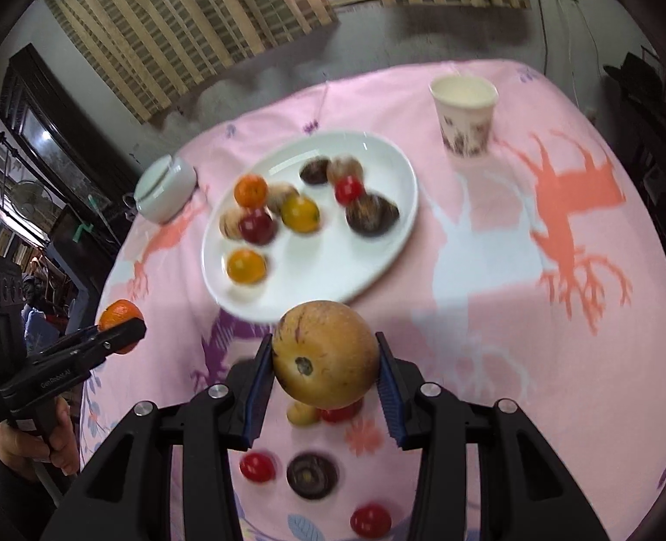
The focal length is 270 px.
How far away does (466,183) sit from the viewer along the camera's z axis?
24.4 cm

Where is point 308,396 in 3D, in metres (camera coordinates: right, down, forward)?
(-0.009, 0.048, 0.094)

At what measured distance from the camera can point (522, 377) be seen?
0.152 m

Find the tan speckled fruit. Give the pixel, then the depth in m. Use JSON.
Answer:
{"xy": [325, 354], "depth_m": 0.091}

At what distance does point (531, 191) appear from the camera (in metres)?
0.205

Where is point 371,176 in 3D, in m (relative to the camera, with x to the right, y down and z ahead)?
(0.044, -0.107, 0.290)

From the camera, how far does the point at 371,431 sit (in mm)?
180

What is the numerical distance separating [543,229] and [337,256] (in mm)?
203

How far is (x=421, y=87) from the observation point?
339mm

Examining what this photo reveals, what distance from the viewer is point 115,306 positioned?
16.3cm

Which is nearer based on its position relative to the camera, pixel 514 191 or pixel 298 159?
pixel 514 191

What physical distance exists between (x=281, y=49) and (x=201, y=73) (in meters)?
0.316

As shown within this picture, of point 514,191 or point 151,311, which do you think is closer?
point 514,191

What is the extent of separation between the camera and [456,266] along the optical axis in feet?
0.700

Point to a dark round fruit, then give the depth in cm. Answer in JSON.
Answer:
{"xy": [312, 475], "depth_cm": 15.9}

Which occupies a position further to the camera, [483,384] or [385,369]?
[483,384]

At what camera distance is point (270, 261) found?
288 mm

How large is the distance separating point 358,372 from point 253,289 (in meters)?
0.205

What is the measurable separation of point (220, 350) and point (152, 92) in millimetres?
1037
